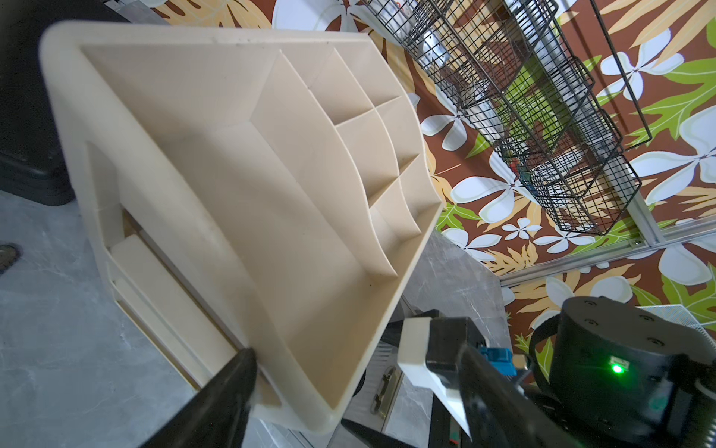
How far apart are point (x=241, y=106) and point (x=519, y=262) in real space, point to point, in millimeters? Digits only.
931
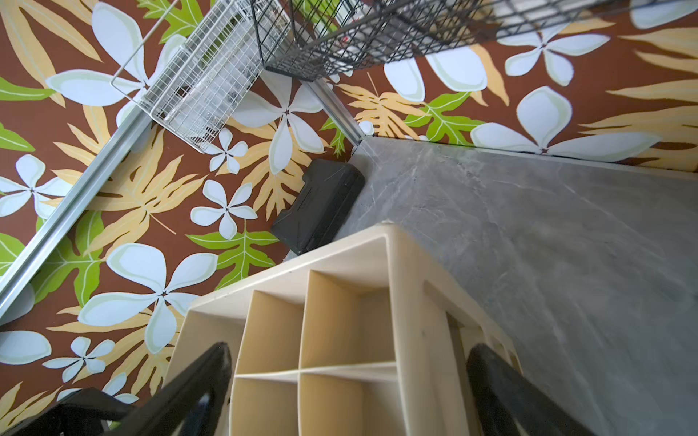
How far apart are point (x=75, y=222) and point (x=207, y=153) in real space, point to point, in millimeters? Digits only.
257
